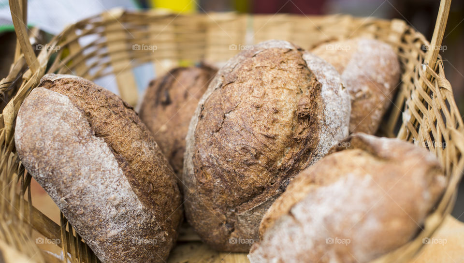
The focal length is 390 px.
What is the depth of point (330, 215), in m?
0.287
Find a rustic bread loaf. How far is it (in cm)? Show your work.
Location: (258, 137)
Endpoints: (200, 236), (309, 54)
Size in the image = √((309 − 200)² + (236 − 54)²) = 212 px
Physical size ≈ 21.0 cm
Depth = focal length × physical size ÷ size in the image = 390 × 21.0 ÷ 212 = 38.6 cm
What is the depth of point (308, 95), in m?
0.381
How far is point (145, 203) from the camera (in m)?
0.372
